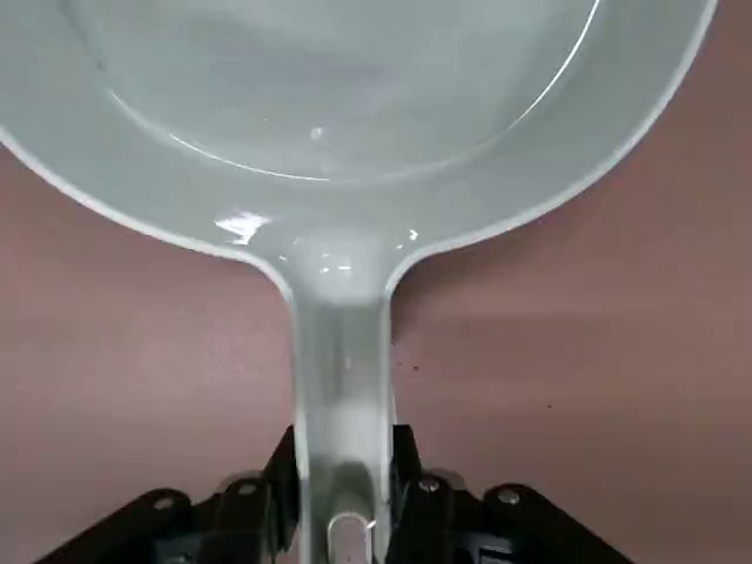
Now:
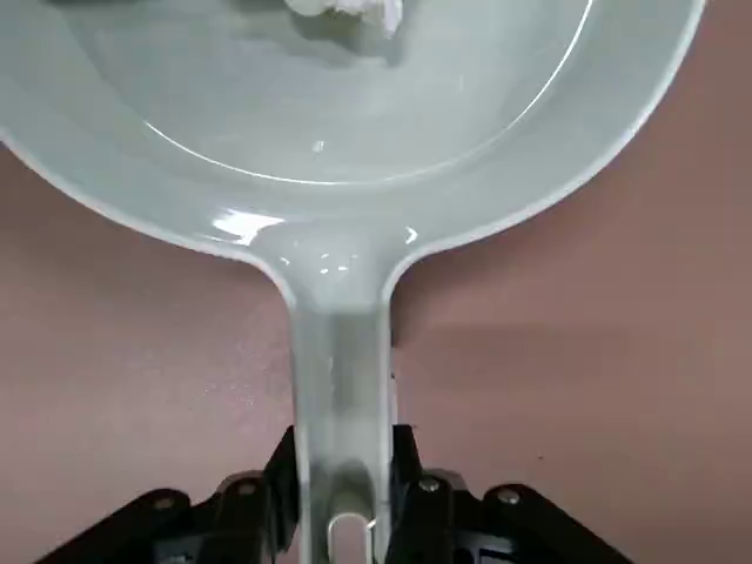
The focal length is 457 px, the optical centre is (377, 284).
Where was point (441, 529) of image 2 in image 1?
on the gripper
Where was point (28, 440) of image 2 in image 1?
[7, 375]
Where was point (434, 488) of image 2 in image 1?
on the gripper
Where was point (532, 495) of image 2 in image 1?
on the gripper
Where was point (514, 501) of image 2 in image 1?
on the gripper
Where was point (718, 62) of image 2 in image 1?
out of view
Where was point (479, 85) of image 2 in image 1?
out of view
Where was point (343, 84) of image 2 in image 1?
out of view
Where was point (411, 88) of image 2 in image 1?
out of view
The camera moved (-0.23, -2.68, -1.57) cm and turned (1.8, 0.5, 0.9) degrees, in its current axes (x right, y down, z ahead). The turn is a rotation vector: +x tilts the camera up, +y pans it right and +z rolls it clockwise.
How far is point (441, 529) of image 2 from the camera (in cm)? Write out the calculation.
Same point in image 1: it moves with the camera, so can't triangulate
Estimated depth: about 8.5 cm
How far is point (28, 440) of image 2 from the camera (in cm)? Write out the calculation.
Same point in image 1: (7, 375)
Lens distortion: small
Without the rotation = (7, 375) rotated by (-1.8, -0.5, -0.9) degrees = (-1, 397)
Disparity in y = 397 - 440 = -43 px
Pixels from centre = 397 - 284 = 113 px
Depth = (focal length * move down - pixels from centre * move ahead) / disparity = (457 * (-2.68) - 113 * (-1.57)) / (-43) = (-1224.76 - (-177.41)) / (-43) = -1047.35 / (-43) = 24.4 cm
